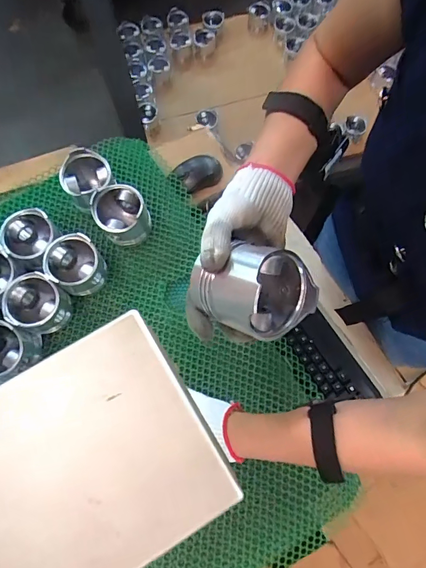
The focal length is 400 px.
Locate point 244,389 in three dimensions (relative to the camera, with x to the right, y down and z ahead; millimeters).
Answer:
(47, 155, 581)

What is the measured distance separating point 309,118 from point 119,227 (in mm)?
311

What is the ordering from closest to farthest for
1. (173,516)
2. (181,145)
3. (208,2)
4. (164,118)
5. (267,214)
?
(173,516)
(267,214)
(181,145)
(164,118)
(208,2)

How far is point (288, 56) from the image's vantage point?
147.8cm

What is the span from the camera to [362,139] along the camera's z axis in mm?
1376

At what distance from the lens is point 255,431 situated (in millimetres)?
406

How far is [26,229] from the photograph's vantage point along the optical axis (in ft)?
1.954

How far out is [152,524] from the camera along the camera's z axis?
16.4cm

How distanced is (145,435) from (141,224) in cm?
45.6

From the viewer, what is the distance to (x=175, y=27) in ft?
4.969

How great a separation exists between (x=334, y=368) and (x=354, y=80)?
0.444 metres

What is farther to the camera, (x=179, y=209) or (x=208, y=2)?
(x=208, y=2)

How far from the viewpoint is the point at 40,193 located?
0.672m

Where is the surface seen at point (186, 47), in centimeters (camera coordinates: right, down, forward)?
(-9.9, -89.5, 152.0)

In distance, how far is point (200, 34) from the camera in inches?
59.67

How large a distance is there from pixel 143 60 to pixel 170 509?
1.610m

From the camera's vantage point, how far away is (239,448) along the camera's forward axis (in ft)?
1.360

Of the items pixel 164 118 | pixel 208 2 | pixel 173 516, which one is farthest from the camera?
pixel 208 2

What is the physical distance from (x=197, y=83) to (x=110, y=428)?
5.185ft

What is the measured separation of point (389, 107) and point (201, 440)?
11.04 inches

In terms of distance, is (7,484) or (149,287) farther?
(149,287)

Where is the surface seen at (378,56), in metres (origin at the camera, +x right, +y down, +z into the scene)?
(0.169, -0.233, 0.412)

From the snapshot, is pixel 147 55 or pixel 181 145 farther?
pixel 147 55
